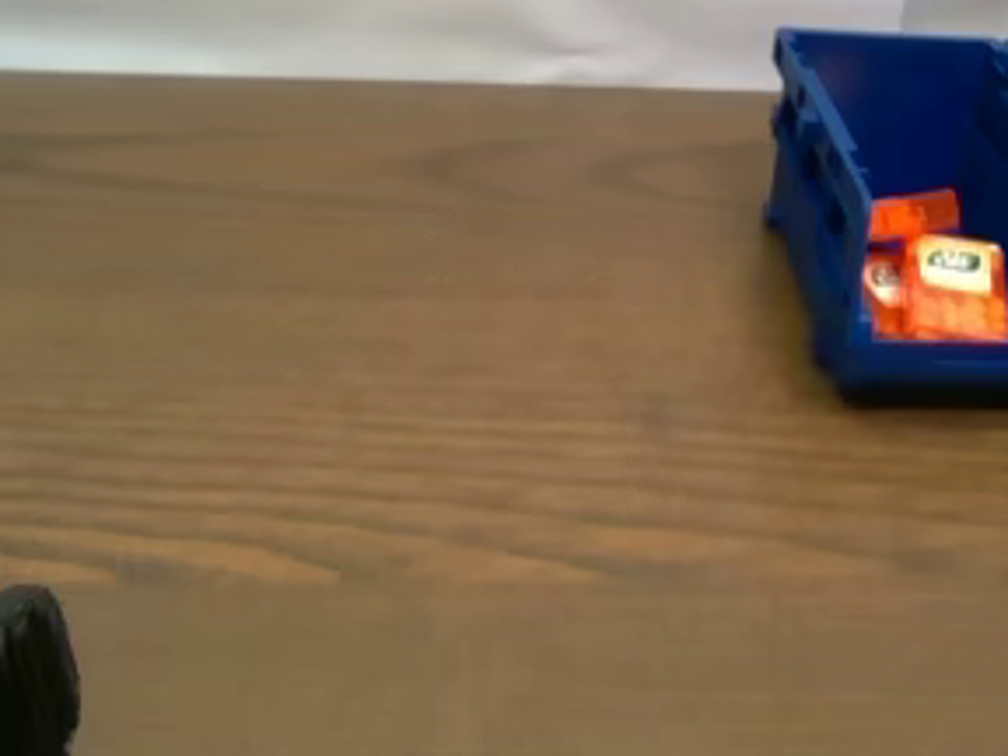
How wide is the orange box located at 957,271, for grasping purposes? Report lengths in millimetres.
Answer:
35 millimeters
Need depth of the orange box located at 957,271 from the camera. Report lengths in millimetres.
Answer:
413 millimeters
